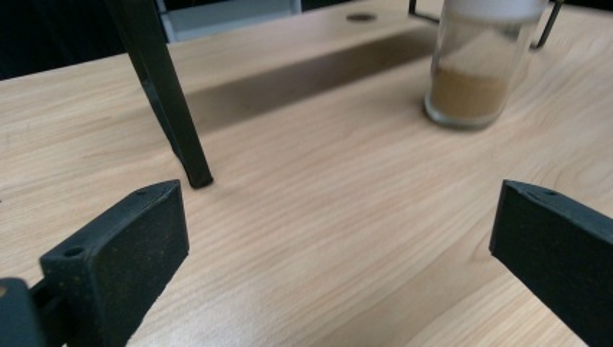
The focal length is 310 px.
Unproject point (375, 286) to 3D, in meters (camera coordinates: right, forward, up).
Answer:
(0.031, 0.141, -0.051)

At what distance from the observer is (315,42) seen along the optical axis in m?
0.389

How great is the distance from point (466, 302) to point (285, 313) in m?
0.077

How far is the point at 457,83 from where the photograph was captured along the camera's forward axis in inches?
8.65

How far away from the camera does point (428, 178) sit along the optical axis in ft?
0.630

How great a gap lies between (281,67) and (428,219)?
236 mm

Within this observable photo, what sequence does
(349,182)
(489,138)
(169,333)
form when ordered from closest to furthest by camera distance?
(169,333), (349,182), (489,138)

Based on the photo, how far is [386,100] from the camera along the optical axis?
26.8 centimetres

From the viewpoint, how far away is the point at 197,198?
18.8cm

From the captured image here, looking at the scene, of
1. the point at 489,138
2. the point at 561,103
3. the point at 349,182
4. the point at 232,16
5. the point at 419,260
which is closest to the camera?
the point at 419,260

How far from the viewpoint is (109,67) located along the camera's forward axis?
1.177 ft

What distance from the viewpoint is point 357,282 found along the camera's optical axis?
14.3 centimetres

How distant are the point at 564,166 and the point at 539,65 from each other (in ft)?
0.553

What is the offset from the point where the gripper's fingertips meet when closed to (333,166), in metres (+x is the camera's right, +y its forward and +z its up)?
(0.008, 0.091, 0.012)

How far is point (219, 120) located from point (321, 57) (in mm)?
157

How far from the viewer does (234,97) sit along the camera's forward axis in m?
0.286

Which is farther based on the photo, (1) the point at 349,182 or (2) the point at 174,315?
(1) the point at 349,182

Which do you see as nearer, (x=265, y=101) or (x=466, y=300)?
(x=466, y=300)

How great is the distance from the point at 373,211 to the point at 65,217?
17.8cm

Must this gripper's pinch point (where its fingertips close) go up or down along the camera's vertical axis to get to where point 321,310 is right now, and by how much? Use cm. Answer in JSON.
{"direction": "down", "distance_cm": 5.1}

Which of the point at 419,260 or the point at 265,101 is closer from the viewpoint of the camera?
the point at 419,260

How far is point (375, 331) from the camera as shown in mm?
126

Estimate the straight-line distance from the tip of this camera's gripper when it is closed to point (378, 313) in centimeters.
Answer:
5.8

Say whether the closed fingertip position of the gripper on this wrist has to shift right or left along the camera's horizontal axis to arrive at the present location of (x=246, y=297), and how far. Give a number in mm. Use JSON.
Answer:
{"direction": "left", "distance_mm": 36}

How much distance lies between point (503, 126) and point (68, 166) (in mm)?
314

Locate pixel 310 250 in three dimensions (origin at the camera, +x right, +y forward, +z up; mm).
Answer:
(2, 157, -38)

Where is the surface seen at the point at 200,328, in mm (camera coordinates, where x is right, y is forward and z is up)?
(-44, 129, -64)
